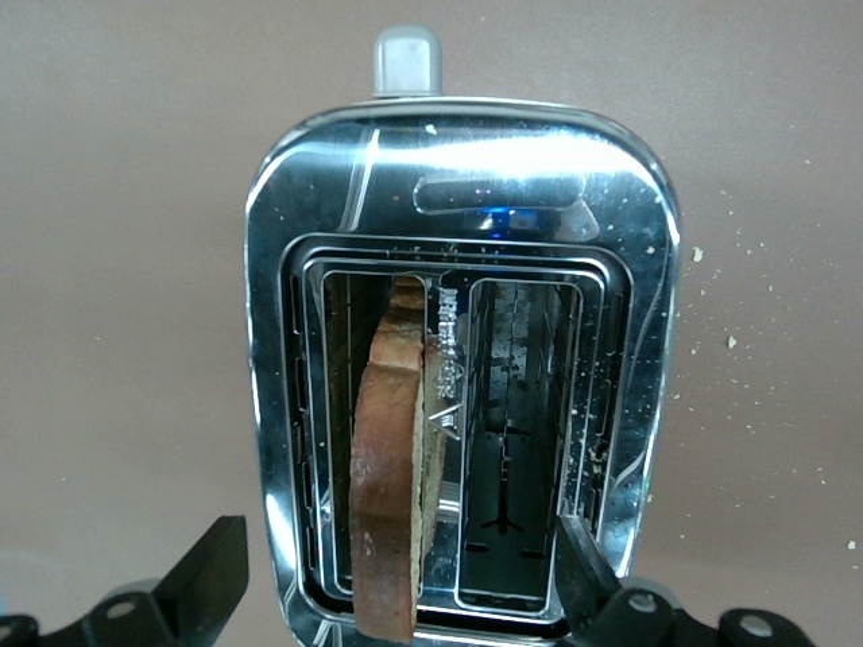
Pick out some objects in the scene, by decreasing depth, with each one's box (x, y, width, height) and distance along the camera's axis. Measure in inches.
silver metal toaster: [247, 97, 433, 549], 6.5 in
bread slice: [349, 279, 95, 364], 6.0 in

